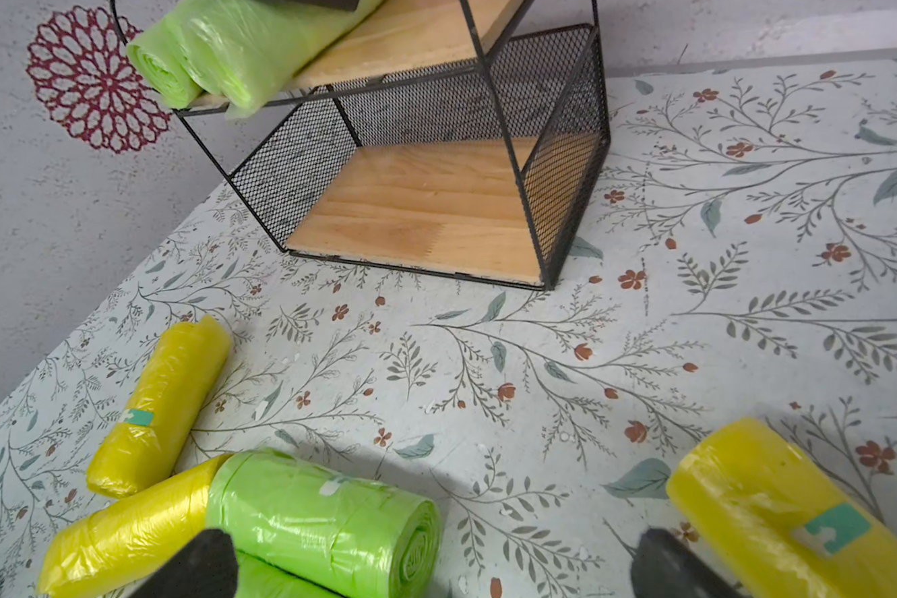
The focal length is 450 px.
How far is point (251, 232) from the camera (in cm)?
55.4
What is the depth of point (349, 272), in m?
0.43
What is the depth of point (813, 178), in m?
0.30
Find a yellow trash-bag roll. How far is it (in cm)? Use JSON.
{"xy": [135, 461], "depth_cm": 32.5}
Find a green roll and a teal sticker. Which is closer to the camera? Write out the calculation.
Green roll: pixel (350, 534), depth ≈ 21.9 cm
Teal sticker: pixel (840, 525), depth ≈ 15.7 cm
Depths: 15.7 < 21.9
Closer to the camera: teal sticker
